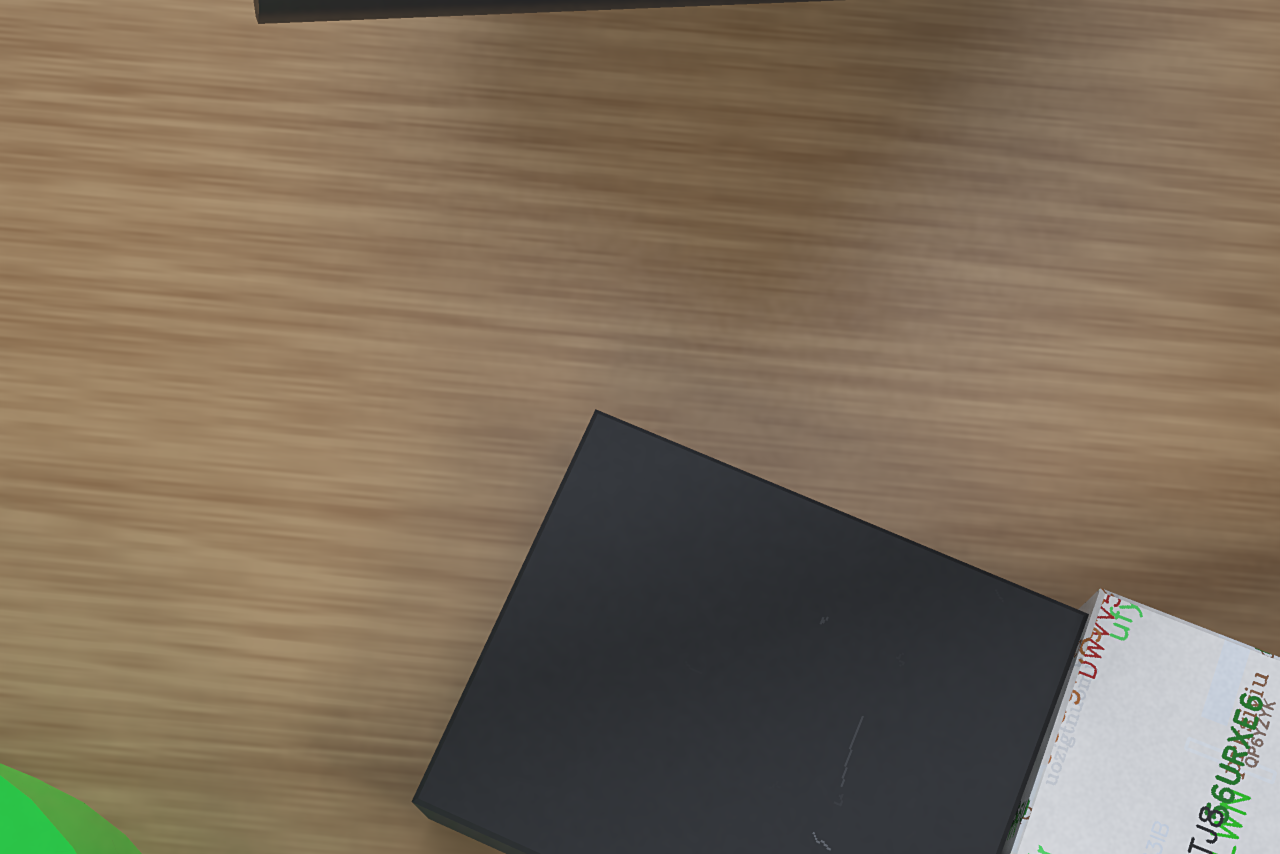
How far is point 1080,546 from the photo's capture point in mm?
311

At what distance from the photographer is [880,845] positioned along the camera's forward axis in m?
0.27

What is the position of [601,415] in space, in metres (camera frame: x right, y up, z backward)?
(-0.006, 0.002, -0.292)

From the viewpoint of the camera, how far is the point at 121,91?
338mm

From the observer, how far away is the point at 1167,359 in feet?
1.05

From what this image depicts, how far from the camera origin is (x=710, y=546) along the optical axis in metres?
0.28

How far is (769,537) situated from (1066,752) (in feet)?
0.18

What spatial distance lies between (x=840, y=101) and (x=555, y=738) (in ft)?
0.43

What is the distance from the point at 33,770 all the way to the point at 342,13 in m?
0.16

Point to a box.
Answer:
[743, 676]

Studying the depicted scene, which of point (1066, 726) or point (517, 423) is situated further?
point (517, 423)

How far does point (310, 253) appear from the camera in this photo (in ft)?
1.08

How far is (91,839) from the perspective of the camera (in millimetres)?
266

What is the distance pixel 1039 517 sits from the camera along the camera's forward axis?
313 mm

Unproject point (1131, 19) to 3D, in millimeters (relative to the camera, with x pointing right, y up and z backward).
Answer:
(91, 76, -342)

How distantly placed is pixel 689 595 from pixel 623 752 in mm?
26

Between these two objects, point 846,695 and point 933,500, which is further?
point 933,500

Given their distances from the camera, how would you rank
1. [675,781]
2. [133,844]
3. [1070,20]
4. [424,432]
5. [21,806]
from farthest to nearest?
1. [1070,20]
2. [424,432]
3. [133,844]
4. [675,781]
5. [21,806]
